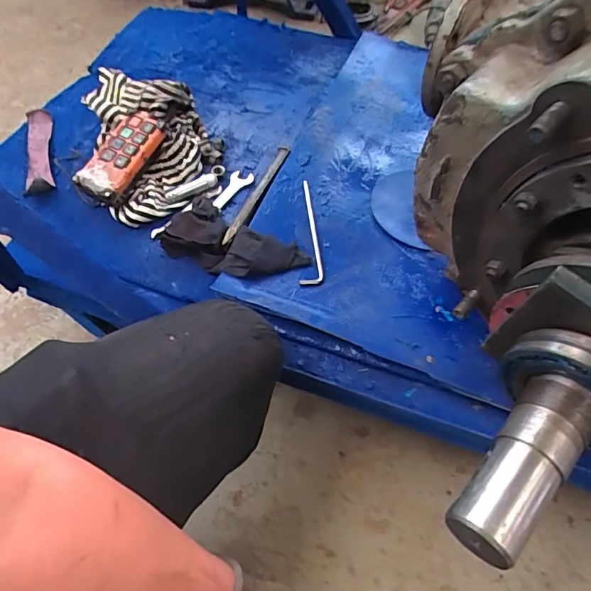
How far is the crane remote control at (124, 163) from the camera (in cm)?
75.5
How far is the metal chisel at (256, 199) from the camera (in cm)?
75.2
